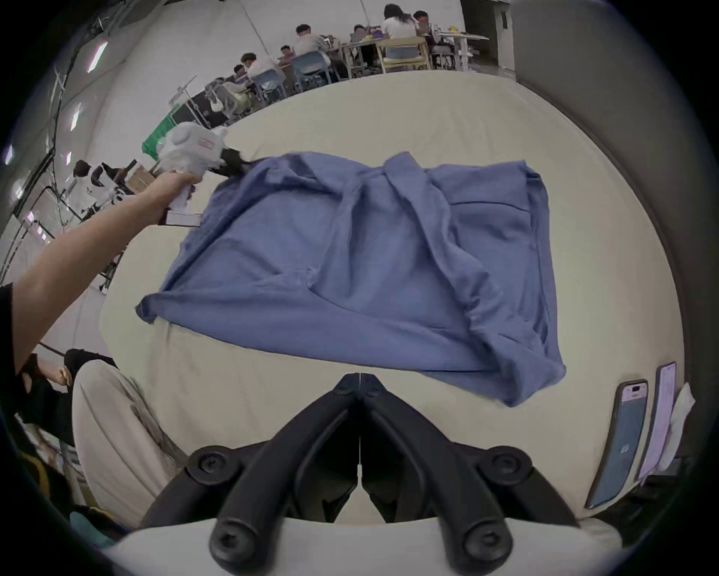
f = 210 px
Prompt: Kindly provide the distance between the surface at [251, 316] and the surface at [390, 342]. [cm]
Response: Just about 17.1cm.

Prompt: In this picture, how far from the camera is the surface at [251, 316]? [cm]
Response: 24.3cm.

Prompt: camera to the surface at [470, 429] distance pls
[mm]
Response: Roughly 154mm from the viewpoint.

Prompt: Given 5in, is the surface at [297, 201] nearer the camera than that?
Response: no

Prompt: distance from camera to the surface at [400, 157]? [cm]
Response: Estimated at 28.0cm.

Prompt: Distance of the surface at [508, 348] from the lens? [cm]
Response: Maybe 15.8cm.

